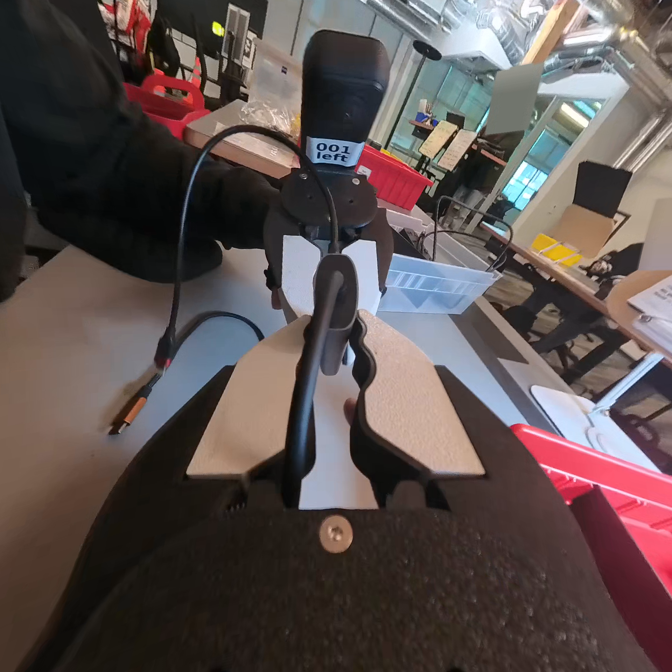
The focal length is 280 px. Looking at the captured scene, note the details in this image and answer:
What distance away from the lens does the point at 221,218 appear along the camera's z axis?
0.297m

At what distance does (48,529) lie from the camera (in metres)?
0.142

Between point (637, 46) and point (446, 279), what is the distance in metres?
4.716

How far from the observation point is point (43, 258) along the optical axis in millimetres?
348

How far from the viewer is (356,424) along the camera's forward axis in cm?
7.9

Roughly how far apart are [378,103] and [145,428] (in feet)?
0.812

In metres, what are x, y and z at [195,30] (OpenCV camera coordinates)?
(-1.197, -2.595, 2.396)

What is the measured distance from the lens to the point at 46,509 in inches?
5.78

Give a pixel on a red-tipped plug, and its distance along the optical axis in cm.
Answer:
(163,354), 23.4 cm

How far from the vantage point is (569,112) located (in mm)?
4447

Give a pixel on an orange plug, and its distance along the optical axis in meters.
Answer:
(132, 411), 0.190 meters

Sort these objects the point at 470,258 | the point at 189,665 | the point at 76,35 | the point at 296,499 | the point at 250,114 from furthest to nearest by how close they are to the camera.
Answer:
the point at 250,114 → the point at 470,258 → the point at 76,35 → the point at 296,499 → the point at 189,665

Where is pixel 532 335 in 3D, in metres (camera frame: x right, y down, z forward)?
(1.831, -0.005, 2.622)

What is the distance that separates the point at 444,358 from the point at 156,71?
474.2 cm

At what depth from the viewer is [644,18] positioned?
117.77 inches

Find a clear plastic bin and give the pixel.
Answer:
(436, 287)

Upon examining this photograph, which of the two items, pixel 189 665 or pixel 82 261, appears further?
pixel 82 261

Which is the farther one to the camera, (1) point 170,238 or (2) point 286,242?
(1) point 170,238

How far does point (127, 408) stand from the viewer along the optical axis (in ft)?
0.628

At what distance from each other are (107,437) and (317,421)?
0.487ft

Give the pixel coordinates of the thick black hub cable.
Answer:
(309,400)
